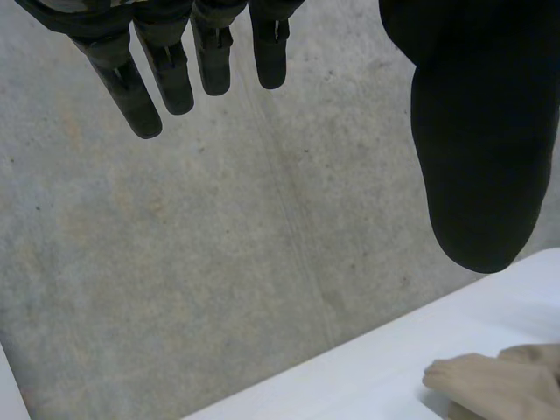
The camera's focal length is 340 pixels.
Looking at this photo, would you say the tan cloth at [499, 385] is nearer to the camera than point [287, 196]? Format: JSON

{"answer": true}

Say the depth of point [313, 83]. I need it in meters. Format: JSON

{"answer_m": 0.741}

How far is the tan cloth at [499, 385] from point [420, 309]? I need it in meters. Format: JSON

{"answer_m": 0.384}

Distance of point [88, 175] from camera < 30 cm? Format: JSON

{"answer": false}

